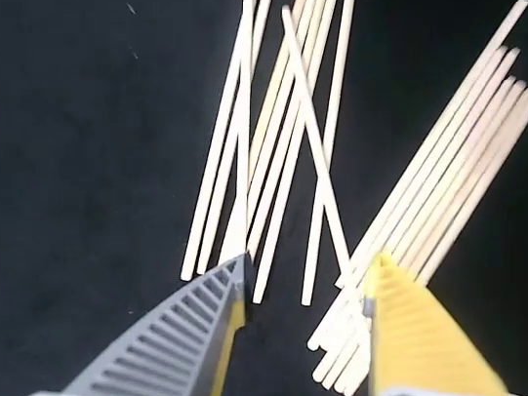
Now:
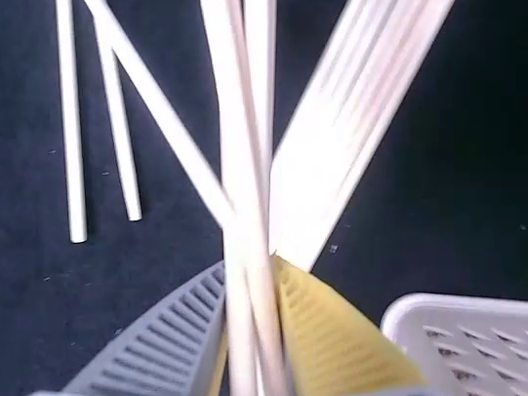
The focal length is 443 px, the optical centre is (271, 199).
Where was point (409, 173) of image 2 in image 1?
[487, 263]
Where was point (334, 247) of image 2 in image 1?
hidden
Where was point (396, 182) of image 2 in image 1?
[475, 270]
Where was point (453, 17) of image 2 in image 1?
out of view
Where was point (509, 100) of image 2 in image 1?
out of view
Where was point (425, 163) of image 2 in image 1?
[502, 256]
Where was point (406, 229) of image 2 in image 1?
[482, 317]
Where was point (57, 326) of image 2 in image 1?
hidden
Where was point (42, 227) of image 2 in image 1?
[141, 261]
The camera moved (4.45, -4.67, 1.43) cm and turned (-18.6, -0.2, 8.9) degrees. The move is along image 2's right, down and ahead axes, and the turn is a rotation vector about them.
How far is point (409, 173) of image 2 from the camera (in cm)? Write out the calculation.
Match in image 1: (487, 263)
Lens distortion: small
Without the rotation = (487, 263) rotated by (18.6, 0.2, -8.9) degrees = (489, 83)
Parallax in y = 83 - 173 = -90 px
Pixels from centre = 83 - 199 = -116 px
Depth = (focal length × move down - pixels from centre × move ahead) / parallax = (443 × (-4.67) - (-116) × 1.43) / (-90) = (-2068.81 - (-165.88)) / (-90) = -1902.93 / (-90) = 21.1 cm
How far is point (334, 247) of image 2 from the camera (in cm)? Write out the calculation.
Match in image 1: hidden, so can't triangulate
Depth ≈ 21.8 cm
